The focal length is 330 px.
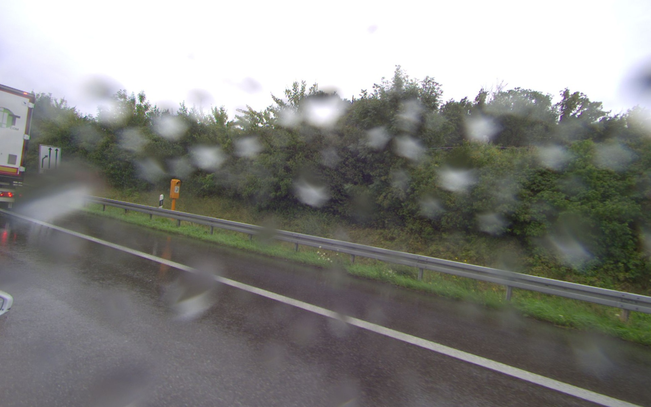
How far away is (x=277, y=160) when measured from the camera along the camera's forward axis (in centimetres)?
1485

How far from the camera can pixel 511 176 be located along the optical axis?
10.6m

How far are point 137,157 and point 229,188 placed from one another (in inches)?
322

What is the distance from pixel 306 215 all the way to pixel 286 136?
11.6ft

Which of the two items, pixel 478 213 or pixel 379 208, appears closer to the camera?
pixel 478 213

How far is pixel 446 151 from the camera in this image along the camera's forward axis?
39.4 feet

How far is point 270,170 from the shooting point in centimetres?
1530

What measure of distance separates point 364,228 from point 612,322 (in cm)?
843

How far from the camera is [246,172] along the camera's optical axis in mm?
16534

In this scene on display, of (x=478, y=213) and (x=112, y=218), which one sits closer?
(x=478, y=213)

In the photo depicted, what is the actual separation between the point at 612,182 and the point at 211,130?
18533 mm

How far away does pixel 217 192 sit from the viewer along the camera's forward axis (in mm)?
19077

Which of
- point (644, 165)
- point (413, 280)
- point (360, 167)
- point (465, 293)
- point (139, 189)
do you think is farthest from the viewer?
point (139, 189)

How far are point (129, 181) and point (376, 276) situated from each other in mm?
21235

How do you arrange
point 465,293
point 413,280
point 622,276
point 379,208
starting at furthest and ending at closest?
point 379,208, point 622,276, point 413,280, point 465,293

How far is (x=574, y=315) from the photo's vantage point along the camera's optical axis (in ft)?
21.8

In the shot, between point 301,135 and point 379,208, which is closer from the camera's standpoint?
point 379,208

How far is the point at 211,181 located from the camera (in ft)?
59.6

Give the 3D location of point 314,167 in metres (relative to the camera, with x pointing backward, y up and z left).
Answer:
(-14.72, 1.90, 0.56)

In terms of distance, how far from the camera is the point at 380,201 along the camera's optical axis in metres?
13.0

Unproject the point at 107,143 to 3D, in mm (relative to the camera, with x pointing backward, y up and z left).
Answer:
(-23898, 4709, 15646)

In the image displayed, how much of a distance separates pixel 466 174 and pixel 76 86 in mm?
13982

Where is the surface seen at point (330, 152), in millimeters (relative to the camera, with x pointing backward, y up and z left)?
(-14976, 2610, -160)
